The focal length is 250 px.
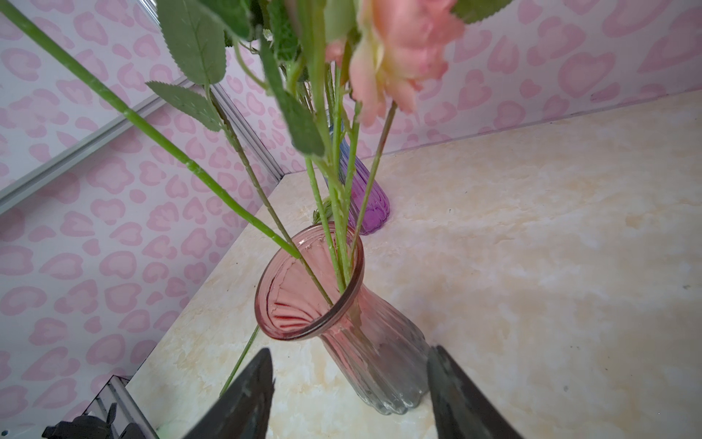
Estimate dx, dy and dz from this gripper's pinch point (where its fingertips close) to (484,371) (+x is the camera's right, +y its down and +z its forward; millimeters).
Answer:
(153, 108, 181)

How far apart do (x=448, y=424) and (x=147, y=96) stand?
923 mm

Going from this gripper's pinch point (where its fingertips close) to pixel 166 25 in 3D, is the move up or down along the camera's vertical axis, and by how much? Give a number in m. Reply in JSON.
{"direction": "up", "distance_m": 0.171}

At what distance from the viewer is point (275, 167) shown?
3.209 ft

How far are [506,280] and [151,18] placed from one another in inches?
40.41

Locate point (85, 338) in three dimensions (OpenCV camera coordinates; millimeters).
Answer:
(-627, 262, 579)

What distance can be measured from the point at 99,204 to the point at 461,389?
844 mm

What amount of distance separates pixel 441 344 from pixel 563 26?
1.694 ft

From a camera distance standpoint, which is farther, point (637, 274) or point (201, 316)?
point (201, 316)

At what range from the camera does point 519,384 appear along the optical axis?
25.5cm

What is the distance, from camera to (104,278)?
609mm

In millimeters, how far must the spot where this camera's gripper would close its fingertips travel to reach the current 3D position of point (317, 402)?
310

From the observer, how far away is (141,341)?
0.663 m

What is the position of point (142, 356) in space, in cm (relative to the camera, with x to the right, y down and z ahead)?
(-56.1, 34.4, 66.4)

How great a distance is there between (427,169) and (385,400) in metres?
0.435

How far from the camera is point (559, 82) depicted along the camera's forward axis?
0.456 m

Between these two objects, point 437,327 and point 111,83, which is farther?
point 111,83

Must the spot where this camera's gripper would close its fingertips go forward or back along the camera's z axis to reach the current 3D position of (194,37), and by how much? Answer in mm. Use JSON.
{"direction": "forward", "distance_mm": 70}

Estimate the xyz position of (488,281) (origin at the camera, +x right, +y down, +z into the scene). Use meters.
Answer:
(0.192, 0.078, 0.336)

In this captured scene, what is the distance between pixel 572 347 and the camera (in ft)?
0.832

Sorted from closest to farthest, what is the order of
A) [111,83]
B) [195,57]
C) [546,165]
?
[195,57]
[546,165]
[111,83]

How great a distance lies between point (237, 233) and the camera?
2.894 feet

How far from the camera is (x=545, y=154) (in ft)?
1.406

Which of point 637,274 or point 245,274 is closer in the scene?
point 637,274

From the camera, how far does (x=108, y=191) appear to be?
2.022ft

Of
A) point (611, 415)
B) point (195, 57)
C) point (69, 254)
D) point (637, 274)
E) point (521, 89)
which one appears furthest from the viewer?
point (69, 254)

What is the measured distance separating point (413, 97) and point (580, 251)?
360 mm
